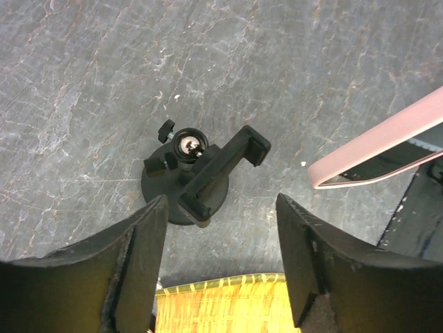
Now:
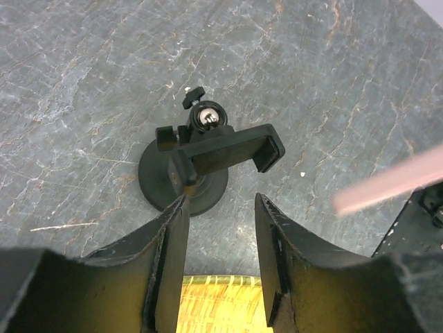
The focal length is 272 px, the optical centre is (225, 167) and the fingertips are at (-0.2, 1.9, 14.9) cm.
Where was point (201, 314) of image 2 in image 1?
[220, 313]
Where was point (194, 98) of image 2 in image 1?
[168, 132]
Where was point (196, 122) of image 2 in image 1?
[179, 153]
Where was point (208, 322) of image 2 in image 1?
[228, 320]
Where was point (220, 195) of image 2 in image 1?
[223, 197]
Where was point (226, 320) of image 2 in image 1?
[245, 315]
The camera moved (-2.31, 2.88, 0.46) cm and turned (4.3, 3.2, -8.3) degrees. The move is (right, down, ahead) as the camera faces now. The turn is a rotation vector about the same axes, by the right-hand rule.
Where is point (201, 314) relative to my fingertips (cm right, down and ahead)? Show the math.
In image 1: (220, 313)
Lens distortion: small
Without the rotation = (220, 313) rotated by (-4.3, -3.2, 8.3) degrees = (181, 338)
Shift in y = 338 - 314 = 24 px
Pixels from centre = 338 - 167 = 171 px
Depth = (focal length · move down - pixels from centre · move ahead) / shift = (272 · 2.88 - 171 · 0.46) / 24 = (783.36 - 78.66) / 24 = 704.7 / 24 = 29.4 cm
Right of the camera ≈ -2.6 cm
Down from the camera ≈ 16.1 cm
Offset = (right, down, depth) - fingertips = (-2.6, 16.1, 29.4) - (-0.2, 1.9, 14.9) = (-2.4, 14.2, 14.5) cm
Would the fingertips close on that exact spot? no
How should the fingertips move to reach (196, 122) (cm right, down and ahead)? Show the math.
In image 1: (179, 153)
Lens distortion: small
Without the rotation = (179, 153) rotated by (-4.3, -3.2, 8.3) degrees = (164, 166)
Shift in y = 166 - 122 = 44 px
Pixels from centre = 166 - 167 = -1 px
Depth = (focal length · move down - pixels from centre · move ahead) / shift = (272 · 2.88 - (-1) · 0.46) / 44 = (783.36 - (-0.46)) / 44 = 783.82 / 44 = 17.8 cm
Right of the camera = (x - centre x) · depth / focal length = (196 - 225) · 17.8 / 272 = -1.9 cm
Down from the camera = (y - centre y) · depth / focal length = (122 - 167) · 17.8 / 272 = -2.9 cm
Offset = (right, down, depth) - fingertips = (-1.9, -2.9, 17.8) - (-0.2, 1.9, 14.9) = (-1.7, -4.8, 2.9) cm
Would the fingertips close on that exact spot? no
